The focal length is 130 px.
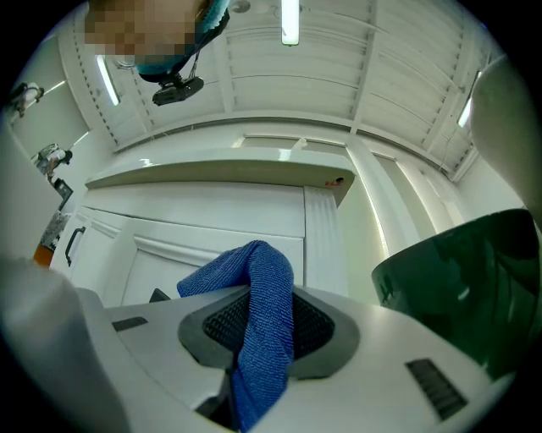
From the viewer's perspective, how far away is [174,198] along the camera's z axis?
0.653ft

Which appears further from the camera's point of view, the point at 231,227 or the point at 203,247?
the point at 231,227

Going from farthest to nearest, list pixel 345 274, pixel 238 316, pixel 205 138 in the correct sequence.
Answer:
pixel 205 138 → pixel 345 274 → pixel 238 316

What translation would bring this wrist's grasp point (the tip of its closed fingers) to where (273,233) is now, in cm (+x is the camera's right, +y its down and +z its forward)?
(1.0, -3.6, 5.5)

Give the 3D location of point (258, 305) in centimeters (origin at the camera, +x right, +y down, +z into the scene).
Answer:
(-0.8, 5.8, 7.8)

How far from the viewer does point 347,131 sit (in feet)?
5.331

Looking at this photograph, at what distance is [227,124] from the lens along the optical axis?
5.873ft

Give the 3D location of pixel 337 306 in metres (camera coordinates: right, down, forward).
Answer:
(0.039, 0.050, 0.061)

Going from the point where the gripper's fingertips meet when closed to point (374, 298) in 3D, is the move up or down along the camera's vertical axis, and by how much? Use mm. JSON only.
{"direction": "down", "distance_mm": 475}

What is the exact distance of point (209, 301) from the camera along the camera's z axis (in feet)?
0.205

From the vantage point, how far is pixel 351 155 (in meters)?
1.512

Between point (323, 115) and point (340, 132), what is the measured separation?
36.3cm

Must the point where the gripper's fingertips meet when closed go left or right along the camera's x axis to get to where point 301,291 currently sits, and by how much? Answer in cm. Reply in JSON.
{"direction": "right", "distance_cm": 3.0}

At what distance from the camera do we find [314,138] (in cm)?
168.3

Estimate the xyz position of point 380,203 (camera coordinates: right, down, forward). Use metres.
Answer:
(1.015, -0.161, 0.964)

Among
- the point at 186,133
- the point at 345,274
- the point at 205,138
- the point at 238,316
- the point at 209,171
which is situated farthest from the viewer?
the point at 186,133

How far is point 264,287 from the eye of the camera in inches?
3.32

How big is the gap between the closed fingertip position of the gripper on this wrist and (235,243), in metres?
0.062

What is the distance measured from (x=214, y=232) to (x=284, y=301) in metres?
0.122

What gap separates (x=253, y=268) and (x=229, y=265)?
0.067ft

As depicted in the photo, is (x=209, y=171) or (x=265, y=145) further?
(x=265, y=145)

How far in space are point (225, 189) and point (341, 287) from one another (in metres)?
0.219

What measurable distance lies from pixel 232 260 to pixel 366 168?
5.586 ft

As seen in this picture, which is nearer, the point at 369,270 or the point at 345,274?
the point at 345,274

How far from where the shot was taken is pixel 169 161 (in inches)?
7.85

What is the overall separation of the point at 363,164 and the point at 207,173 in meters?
1.716

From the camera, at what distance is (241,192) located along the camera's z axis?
0.202 metres
